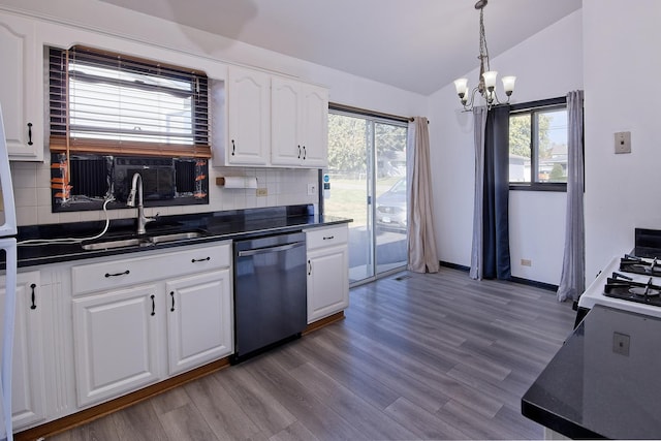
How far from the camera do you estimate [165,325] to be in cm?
216

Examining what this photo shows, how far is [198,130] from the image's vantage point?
2.86 meters

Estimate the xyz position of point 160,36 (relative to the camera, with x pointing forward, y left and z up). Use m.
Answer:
(2.62, 1.23, 1.33)

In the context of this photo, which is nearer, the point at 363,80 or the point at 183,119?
the point at 183,119

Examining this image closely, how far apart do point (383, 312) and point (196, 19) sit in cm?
293

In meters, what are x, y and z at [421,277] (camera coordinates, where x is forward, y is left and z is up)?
(4.64, -1.17, -0.73)

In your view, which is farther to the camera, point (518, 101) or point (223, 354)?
point (518, 101)

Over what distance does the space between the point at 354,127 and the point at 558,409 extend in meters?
3.86

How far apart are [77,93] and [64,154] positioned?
40cm

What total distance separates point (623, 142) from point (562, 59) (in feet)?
7.22

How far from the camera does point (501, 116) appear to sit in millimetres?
4242

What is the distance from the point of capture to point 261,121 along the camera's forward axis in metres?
2.89

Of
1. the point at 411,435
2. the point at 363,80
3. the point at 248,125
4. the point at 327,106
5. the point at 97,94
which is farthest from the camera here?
the point at 363,80

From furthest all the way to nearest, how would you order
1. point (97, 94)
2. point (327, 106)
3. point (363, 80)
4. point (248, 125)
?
point (363, 80), point (327, 106), point (248, 125), point (97, 94)

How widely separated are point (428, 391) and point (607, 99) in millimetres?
2048

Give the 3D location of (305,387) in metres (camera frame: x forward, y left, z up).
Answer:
(2.25, 0.16, -1.04)

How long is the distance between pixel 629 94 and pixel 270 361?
2.80m

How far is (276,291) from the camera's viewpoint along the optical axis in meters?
2.67

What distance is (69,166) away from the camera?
230cm

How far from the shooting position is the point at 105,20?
7.86 ft

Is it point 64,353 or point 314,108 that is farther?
point 314,108

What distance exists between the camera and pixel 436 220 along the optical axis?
518 cm

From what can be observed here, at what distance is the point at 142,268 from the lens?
80.5 inches
